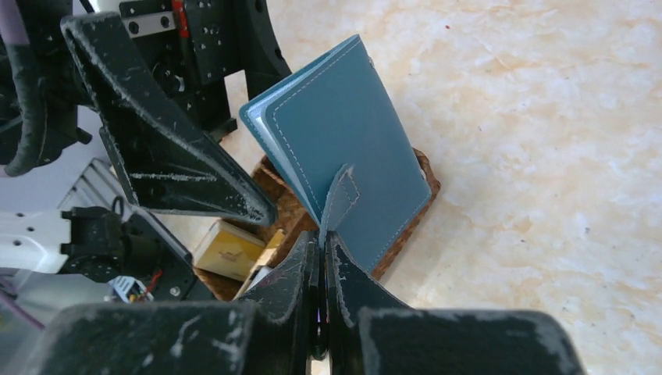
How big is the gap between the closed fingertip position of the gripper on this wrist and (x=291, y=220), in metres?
0.329

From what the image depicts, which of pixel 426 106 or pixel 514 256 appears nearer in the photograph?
pixel 514 256

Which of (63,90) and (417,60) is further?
(417,60)

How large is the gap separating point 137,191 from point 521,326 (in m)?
0.199

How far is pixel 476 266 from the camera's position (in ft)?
1.210

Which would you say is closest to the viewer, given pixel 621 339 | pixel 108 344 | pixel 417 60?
pixel 108 344

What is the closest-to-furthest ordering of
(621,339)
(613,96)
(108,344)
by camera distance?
(108,344) < (621,339) < (613,96)

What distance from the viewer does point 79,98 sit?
0.765ft

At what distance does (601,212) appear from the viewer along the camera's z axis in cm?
34.0

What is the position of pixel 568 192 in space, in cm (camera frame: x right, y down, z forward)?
(25.4, 0.3, 35.7)

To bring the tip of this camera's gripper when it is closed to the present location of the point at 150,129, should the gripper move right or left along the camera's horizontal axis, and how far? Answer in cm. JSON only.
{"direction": "left", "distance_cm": 9.0}

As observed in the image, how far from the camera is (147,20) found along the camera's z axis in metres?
0.179

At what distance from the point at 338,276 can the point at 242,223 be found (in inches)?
15.20

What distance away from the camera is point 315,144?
0.168 metres

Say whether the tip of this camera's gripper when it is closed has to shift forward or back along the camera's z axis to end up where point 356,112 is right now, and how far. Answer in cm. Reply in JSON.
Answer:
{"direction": "forward", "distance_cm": 2.7}

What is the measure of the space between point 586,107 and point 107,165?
81.3cm

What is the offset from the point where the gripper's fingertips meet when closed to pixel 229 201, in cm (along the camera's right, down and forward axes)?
(-5.1, -1.4, 3.2)

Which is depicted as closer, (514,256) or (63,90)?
(63,90)

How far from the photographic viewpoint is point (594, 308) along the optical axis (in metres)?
0.319

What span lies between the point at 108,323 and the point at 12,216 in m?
0.485

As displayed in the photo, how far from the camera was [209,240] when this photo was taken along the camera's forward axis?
1.353 ft

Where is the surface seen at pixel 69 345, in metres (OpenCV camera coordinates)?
(-0.024, 0.014, 0.031)

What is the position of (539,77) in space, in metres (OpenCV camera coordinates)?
(0.252, -0.136, 0.406)

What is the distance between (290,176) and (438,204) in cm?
28.1

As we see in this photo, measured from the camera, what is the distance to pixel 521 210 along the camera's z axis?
14.52 inches

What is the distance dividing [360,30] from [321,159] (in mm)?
439

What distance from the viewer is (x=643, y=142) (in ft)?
1.131
